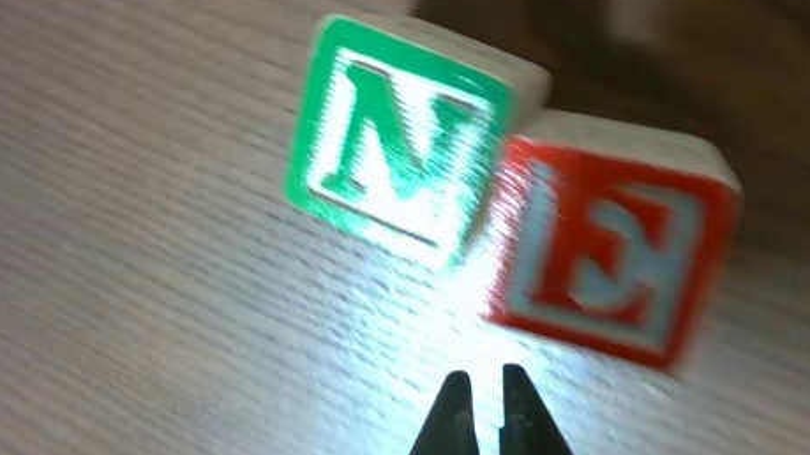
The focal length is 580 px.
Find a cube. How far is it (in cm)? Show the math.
Location: (419, 97)
Edges: (304, 95), (493, 170)
Size in pixels = √((493 - 304)² + (170 - 95)²) = 203 px
Real size ≈ 2.9 cm
Depth = focal length × real size / size in pixels = 580 × 2.9 / 203 = 8.3 cm
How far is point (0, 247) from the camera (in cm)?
15.2
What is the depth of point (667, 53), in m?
0.096
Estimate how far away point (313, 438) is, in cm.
14.1
